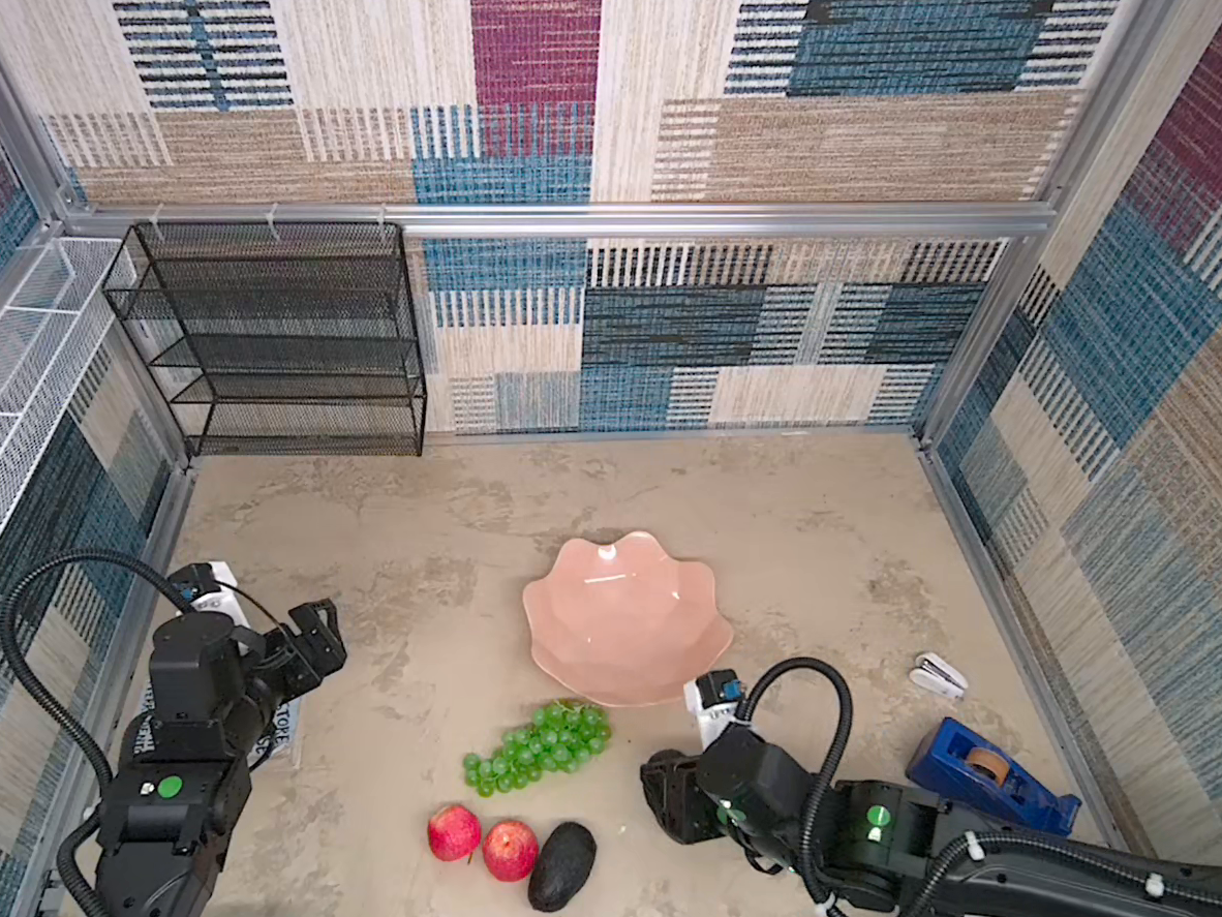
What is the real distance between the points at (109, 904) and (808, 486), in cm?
101.1
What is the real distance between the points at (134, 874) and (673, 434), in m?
0.996
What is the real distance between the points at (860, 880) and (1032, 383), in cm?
76.9
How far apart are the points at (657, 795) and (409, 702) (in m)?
0.338
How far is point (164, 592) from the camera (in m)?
0.628
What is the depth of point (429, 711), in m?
0.945
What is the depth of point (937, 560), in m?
1.083
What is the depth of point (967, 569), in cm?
107.4
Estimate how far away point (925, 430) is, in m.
1.252
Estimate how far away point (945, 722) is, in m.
0.866
